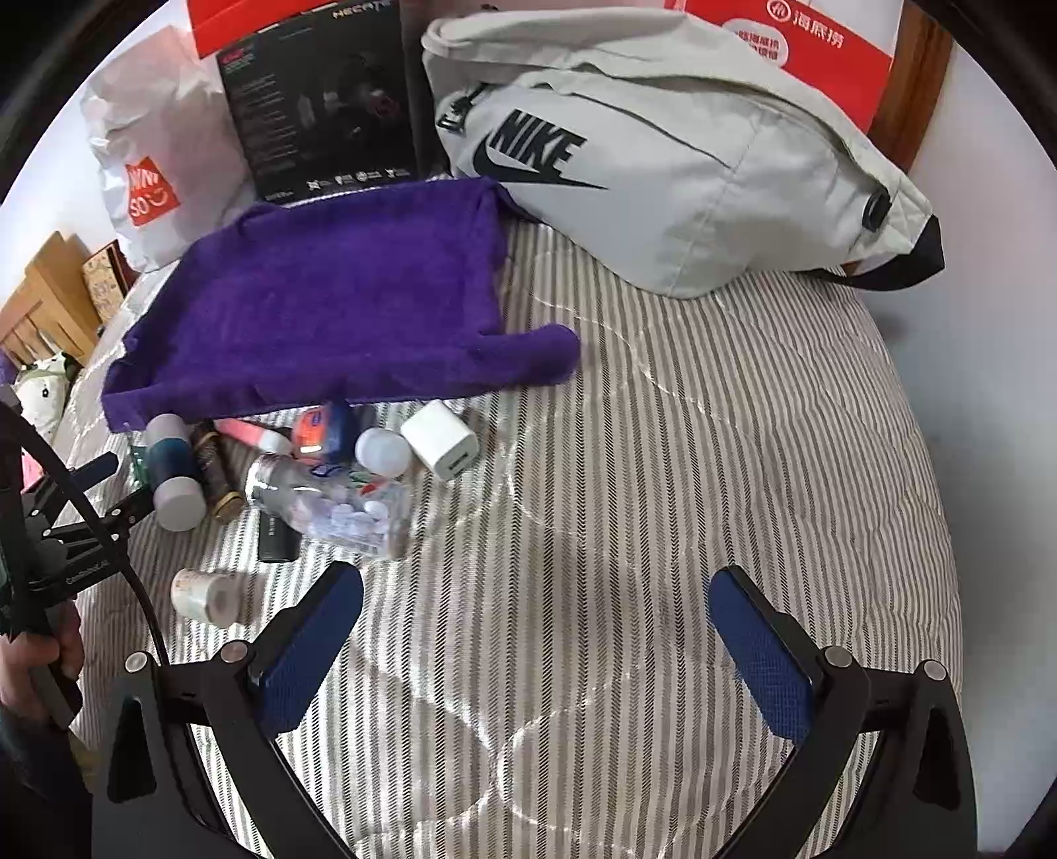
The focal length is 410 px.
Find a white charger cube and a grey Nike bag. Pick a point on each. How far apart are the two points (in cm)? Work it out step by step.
White charger cube: at (435, 433), depth ~ 19.1 cm
Grey Nike bag: at (644, 132), depth ~ 18.6 cm
Gap across the image ~ 21.8 cm
Depth gap = 19.1 - 18.6 = 0.5 cm
Straight-line distance = sqrt(gap across the image**2 + depth gap**2) = sqrt(21.8**2 + 0.5**2) = 21.8 cm
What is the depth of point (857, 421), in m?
0.236
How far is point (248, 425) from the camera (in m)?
0.194
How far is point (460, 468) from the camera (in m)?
0.209
